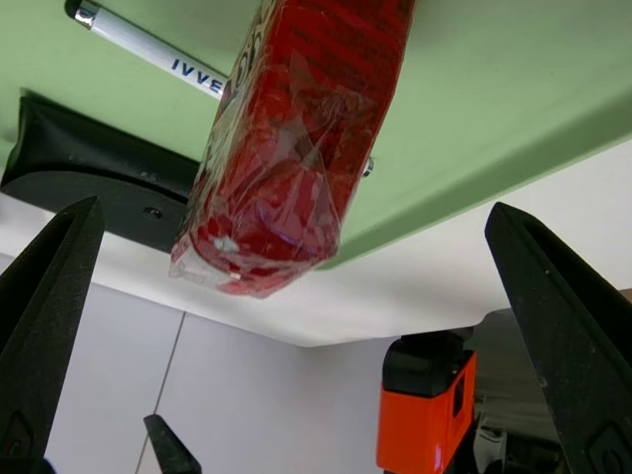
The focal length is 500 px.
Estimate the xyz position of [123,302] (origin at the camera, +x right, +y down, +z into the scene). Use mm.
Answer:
(-291, 100, 724)

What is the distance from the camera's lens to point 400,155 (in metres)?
0.223

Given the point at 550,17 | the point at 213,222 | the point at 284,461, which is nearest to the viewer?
the point at 213,222

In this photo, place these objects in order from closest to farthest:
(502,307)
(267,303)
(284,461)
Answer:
(502,307) → (267,303) → (284,461)

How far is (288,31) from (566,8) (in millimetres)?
81

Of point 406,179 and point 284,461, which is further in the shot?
point 284,461

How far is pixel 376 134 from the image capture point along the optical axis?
11.5 cm

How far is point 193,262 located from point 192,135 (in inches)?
5.68

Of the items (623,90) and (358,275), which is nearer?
(623,90)

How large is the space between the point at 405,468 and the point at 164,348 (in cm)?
38.7

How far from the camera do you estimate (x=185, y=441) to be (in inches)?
27.84

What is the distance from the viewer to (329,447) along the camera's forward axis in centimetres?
78.0

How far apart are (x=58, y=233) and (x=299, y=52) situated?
0.063 m

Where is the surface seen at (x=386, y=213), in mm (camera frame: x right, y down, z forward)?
(37, -13, 279)

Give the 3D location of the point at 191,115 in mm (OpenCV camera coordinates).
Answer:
(-58, -57, 227)

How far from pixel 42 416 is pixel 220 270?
47 millimetres

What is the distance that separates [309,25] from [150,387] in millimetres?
698

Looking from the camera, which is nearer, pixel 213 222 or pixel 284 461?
pixel 213 222

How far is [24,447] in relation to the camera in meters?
0.071

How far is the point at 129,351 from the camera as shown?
2.324 feet

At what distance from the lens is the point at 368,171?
237mm

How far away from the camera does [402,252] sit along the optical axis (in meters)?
0.333

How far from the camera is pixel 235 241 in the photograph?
98mm
